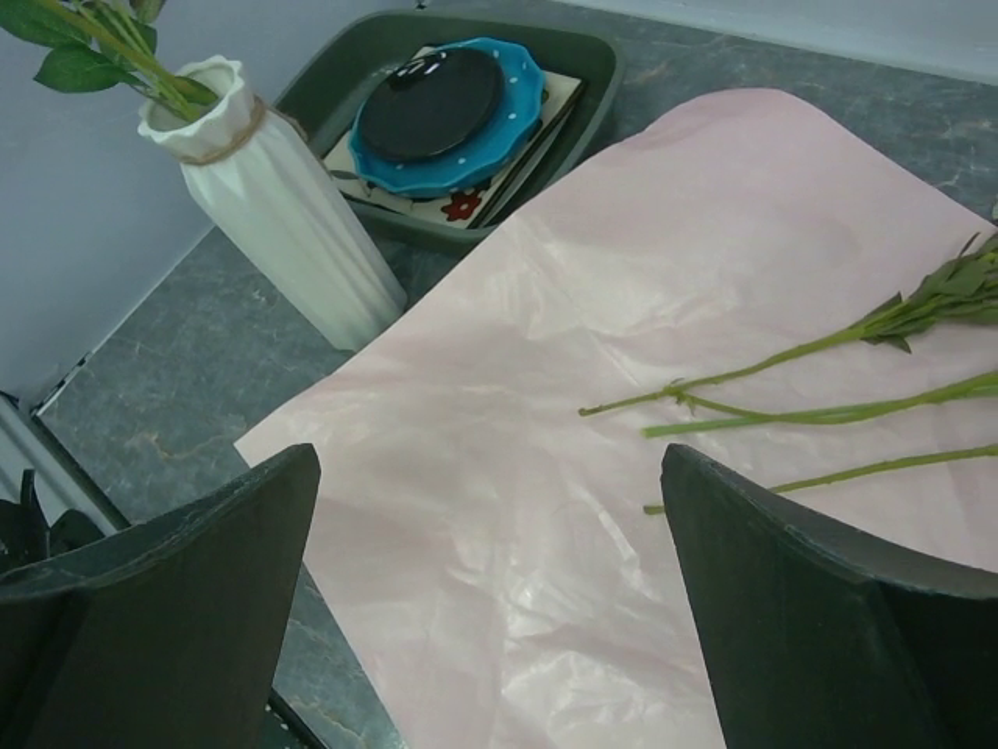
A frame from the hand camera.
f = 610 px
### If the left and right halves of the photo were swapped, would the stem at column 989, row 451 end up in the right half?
No

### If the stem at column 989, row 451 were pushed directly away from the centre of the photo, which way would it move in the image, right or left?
Right

